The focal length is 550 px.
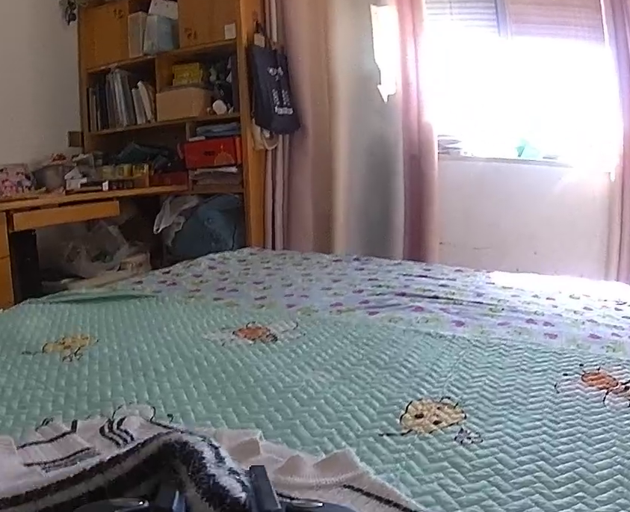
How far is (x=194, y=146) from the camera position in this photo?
2506mm

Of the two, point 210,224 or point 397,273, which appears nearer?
point 397,273

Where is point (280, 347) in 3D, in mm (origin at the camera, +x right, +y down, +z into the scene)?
(-55, 147, 889)

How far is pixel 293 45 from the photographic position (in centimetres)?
258.2

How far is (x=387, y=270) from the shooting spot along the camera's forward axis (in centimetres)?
163.5

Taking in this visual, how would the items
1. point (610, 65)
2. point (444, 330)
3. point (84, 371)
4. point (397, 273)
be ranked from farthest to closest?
point (610, 65)
point (397, 273)
point (444, 330)
point (84, 371)

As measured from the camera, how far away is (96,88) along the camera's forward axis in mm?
2675

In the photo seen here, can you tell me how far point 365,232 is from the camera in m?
2.584

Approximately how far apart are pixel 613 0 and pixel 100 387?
2.573m

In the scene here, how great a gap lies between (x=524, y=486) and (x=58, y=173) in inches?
95.91

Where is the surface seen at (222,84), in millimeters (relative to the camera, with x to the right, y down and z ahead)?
(-411, -819, 2543)

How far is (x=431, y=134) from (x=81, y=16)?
1877mm

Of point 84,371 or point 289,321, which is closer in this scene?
point 84,371

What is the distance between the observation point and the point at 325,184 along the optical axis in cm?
259.4

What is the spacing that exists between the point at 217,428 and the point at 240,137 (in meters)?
2.037

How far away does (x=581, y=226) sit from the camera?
2.378m

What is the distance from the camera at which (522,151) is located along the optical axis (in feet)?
9.253

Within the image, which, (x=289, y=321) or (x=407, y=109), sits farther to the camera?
(x=407, y=109)

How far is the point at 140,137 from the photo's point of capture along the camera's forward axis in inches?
106.18

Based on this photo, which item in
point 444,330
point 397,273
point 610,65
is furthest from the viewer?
point 610,65

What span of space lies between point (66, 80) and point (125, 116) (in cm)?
41.1

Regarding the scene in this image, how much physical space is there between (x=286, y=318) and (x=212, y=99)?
1.758 metres

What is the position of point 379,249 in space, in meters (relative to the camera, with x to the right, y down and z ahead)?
(0.297, -0.035, 2.577)
